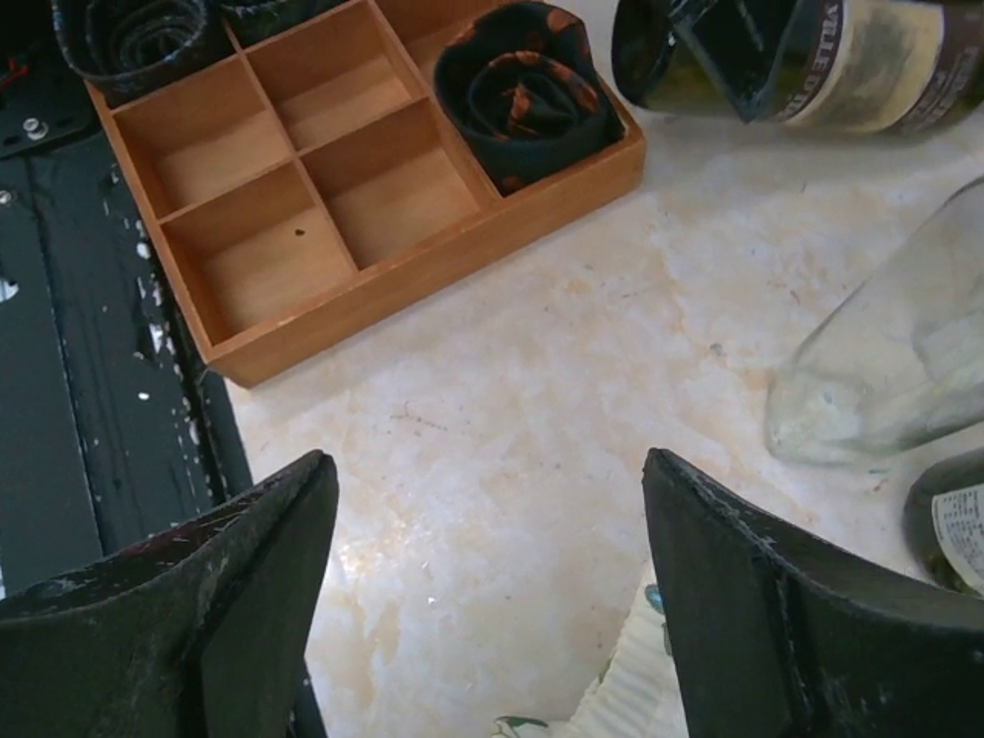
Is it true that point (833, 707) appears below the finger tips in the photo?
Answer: Yes.
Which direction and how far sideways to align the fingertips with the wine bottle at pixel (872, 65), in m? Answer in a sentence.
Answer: Laterally, the wine bottle at pixel (872, 65) lies away from the gripper tips by 0.180m right.
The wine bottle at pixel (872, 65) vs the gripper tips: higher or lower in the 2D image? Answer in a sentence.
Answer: In the 2D image, the wine bottle at pixel (872, 65) appears higher than the gripper tips.
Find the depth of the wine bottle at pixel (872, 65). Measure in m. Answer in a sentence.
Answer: From the look of it, the wine bottle at pixel (872, 65) is 0.316m from the camera.
